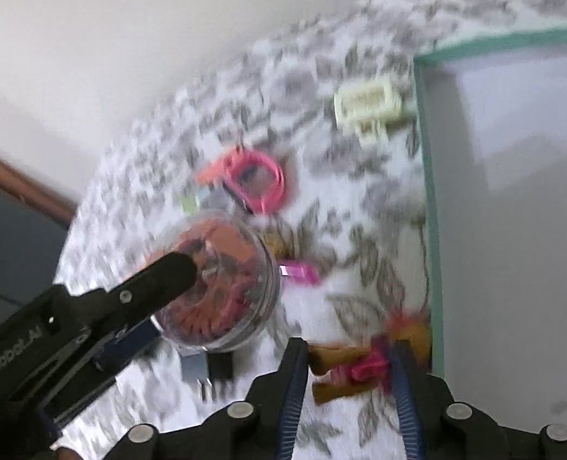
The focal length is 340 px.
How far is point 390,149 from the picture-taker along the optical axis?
0.248 metres

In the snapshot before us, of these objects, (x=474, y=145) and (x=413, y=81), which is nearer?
(x=474, y=145)

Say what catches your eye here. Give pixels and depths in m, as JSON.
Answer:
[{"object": "small doll", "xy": [360, 366], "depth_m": 0.116}]

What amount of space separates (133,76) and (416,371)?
0.807m

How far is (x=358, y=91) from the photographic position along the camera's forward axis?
10.12 inches

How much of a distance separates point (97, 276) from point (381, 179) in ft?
1.606

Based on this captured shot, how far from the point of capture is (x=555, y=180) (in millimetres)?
155

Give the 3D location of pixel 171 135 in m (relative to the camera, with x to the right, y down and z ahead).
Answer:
(-0.194, -0.161, 0.537)

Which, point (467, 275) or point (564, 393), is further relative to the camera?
point (467, 275)

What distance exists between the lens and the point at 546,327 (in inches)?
5.12

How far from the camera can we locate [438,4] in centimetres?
29.7

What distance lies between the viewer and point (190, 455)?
0.064m

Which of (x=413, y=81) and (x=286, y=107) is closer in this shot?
(x=413, y=81)

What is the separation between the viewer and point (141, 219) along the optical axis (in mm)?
468

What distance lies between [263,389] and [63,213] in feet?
5.851

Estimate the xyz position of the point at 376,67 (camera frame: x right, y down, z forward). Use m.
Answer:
(0.086, -0.167, 0.303)

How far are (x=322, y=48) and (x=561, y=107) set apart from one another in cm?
29.4

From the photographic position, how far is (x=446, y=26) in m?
0.273
